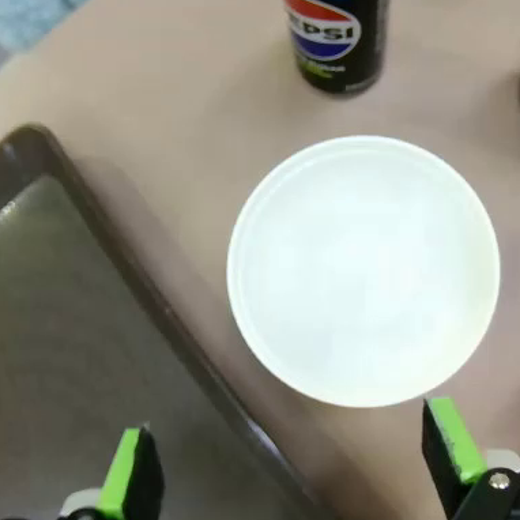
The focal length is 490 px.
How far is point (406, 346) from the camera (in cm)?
19.3
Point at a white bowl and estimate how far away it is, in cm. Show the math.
Pixel: (365, 251)
Opposite edges: (228, 271), (498, 271)
Size in the image = 498 - 228 = 270 px
True size: about 11.1 cm
Distance from the camera = focal length * true size / size in the image = 490 * 11.1 / 270 = 20.1 cm
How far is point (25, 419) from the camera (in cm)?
24.9
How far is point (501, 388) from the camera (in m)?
0.218
